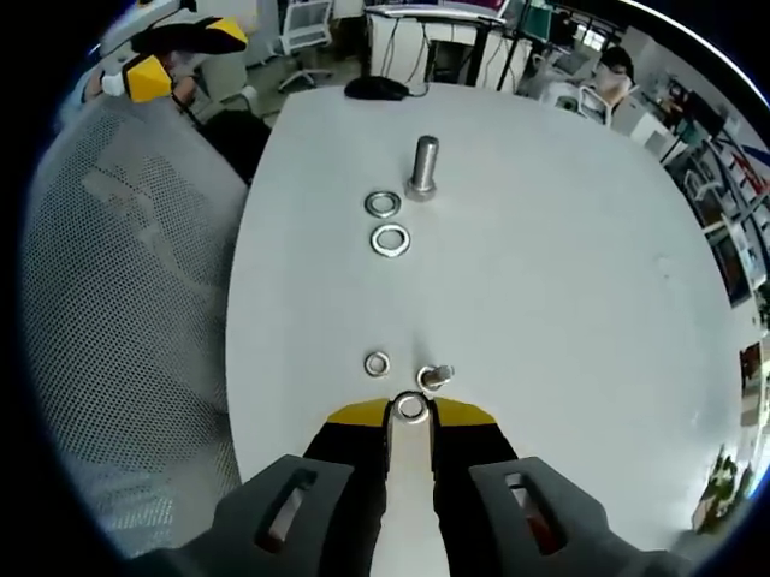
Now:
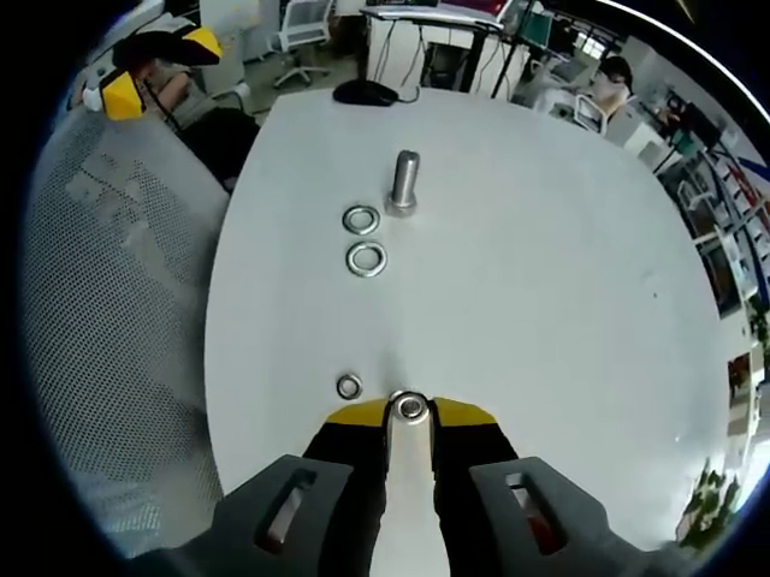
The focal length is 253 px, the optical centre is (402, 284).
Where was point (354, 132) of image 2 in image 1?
[369, 124]
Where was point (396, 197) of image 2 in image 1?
[416, 181]
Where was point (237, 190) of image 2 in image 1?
[256, 182]
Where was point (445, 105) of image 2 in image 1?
[456, 96]
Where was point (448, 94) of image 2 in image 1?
[456, 88]
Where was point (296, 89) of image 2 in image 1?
[303, 90]
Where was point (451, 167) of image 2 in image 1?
[466, 155]
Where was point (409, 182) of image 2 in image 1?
[429, 166]
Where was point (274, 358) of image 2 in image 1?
[299, 341]
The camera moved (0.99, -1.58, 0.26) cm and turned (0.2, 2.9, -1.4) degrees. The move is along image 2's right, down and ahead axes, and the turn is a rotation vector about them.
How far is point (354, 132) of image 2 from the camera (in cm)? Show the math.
In image 1: (369, 124)
Lens distortion: too large to triangulate
Depth by eye ≈ 30.0 cm
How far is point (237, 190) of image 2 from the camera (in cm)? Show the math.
In image 1: (256, 182)
Lens distortion: too large to triangulate
Depth by eye ≈ 24.1 cm
